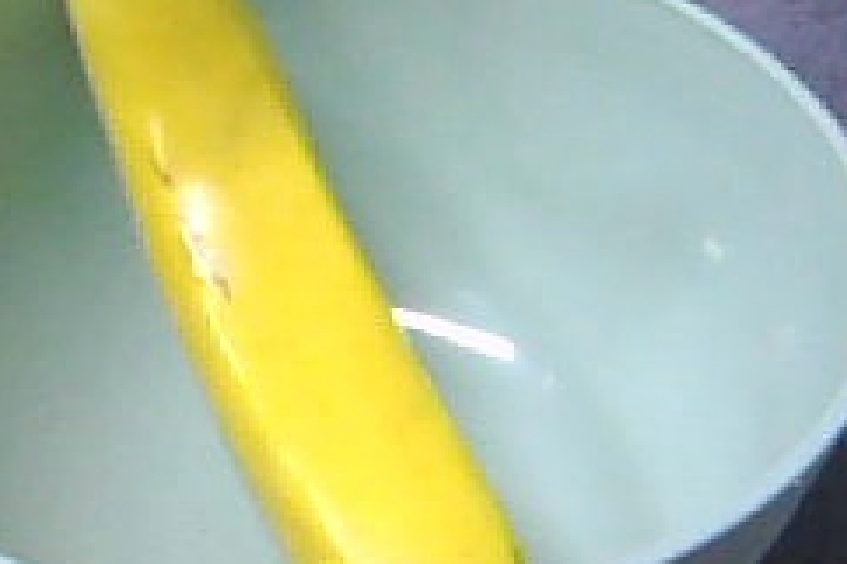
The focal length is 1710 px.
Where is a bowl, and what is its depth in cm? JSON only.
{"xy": [621, 225], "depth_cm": 36.7}
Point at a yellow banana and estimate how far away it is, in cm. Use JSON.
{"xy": [355, 460], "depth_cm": 29.4}
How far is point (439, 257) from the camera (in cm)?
39.0
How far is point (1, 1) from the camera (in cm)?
34.2
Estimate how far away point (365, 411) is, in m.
0.302
